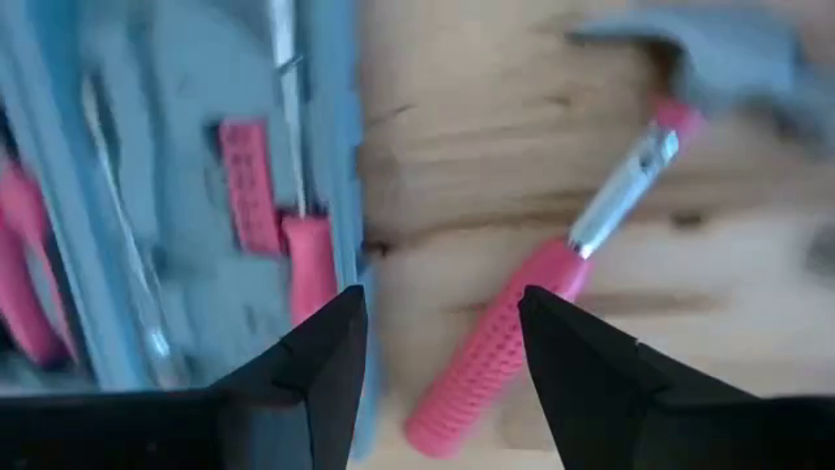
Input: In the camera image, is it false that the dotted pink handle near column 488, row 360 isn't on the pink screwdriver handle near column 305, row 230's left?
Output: no
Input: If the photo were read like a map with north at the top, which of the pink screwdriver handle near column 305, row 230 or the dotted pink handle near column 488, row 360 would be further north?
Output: the pink screwdriver handle
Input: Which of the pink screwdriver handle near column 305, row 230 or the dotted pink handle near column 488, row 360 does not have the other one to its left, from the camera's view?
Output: the pink screwdriver handle
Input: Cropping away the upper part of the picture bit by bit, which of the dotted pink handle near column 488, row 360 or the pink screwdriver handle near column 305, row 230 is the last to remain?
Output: the dotted pink handle
